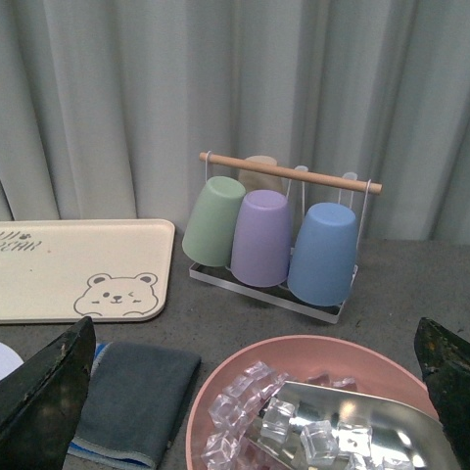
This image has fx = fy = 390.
the pink bowl near (x=228, y=382) forward separation from fingertips along the gripper's pointing direction: 149 mm.
